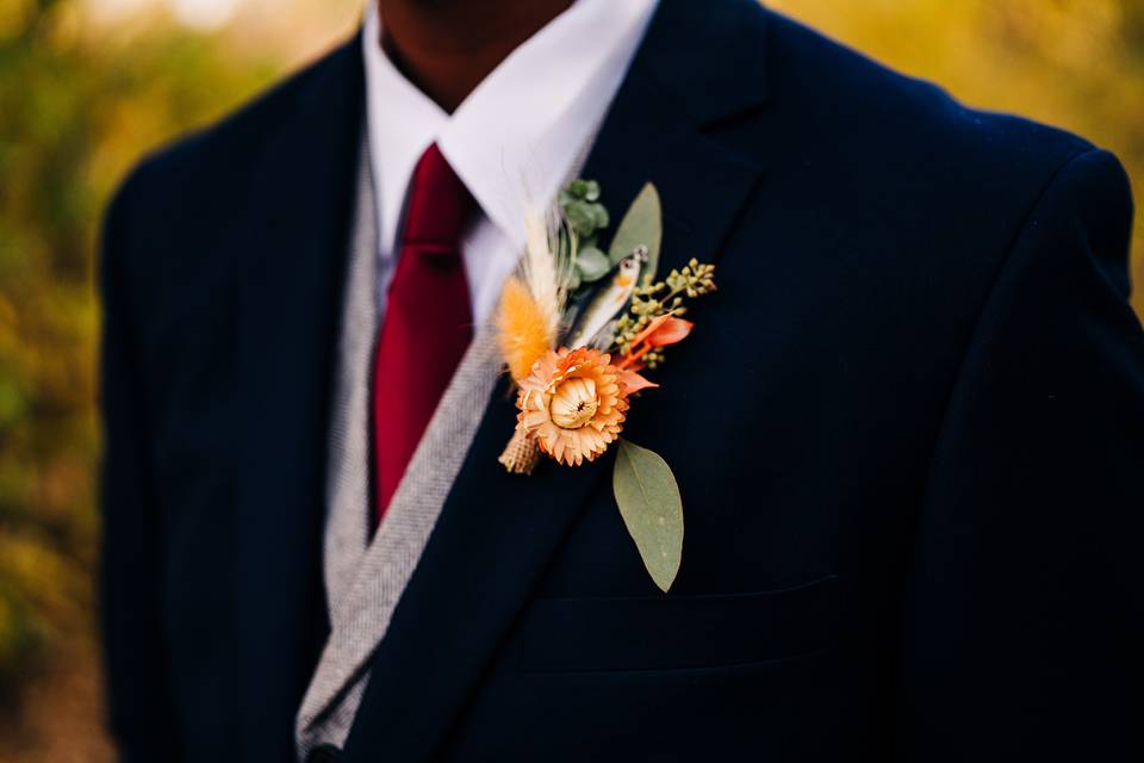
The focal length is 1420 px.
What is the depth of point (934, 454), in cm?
47.1
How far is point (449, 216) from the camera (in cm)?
54.8
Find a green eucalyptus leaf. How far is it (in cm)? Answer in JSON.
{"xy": [650, 509], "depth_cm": 46.8}
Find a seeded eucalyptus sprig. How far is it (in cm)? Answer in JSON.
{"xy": [661, 304], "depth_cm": 48.4}
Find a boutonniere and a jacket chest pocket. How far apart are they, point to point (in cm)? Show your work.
Boutonniere: at (597, 352), depth ≈ 47.8 cm
Jacket chest pocket: at (678, 631), depth ≈ 47.5 cm
Offset across the image ≈ 9.7 cm
Depth offset = 47.8 - 47.5 = 0.3 cm
Total distance = sqrt(offset across the image^2 + depth offset^2) = sqrt(9.7^2 + 0.3^2) = 9.7 cm
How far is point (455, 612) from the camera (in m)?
0.49
